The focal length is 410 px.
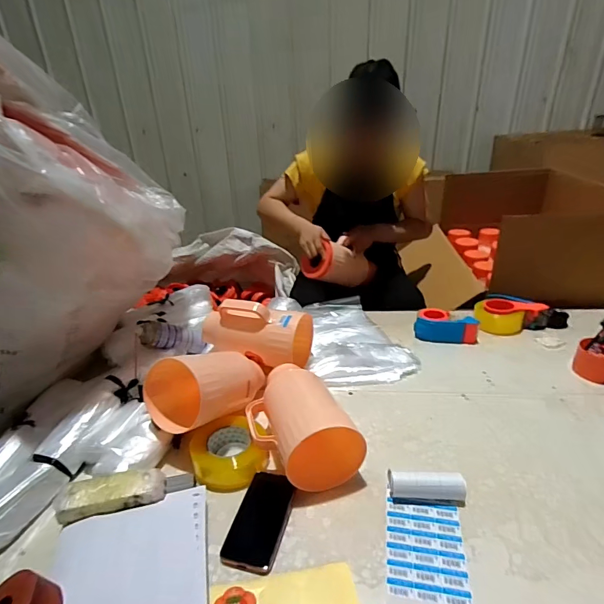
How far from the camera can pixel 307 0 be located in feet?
8.080

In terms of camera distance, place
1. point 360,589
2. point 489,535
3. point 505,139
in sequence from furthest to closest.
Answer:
1. point 505,139
2. point 489,535
3. point 360,589

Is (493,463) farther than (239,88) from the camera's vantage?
No

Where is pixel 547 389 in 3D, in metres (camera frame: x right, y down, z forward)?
(0.520, 0.192, 0.884)

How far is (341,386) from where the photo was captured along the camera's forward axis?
91.0cm

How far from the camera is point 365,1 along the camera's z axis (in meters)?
2.401

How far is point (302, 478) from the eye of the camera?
24.43 inches

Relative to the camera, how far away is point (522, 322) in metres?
1.111

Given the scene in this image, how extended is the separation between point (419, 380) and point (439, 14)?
2.308m

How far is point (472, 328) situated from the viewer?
41.66 inches

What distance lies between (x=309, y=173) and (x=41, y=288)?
0.964 metres

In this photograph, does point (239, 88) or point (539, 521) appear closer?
point (539, 521)

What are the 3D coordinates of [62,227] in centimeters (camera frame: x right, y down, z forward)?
(-40.3, -12.0, 69.0)

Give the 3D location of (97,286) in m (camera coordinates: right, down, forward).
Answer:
(-0.398, -0.026, 0.785)

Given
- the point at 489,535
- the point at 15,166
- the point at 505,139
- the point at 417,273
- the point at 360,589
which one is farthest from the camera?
the point at 505,139

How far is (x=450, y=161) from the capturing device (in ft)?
8.925

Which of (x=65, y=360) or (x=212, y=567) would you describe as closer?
(x=212, y=567)

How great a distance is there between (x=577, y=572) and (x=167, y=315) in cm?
104.7

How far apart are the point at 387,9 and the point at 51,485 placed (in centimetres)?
269.8

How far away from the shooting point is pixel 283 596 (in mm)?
497

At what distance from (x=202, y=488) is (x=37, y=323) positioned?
46.4cm

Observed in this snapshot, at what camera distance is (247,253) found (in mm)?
2110

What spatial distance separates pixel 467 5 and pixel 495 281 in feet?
6.316
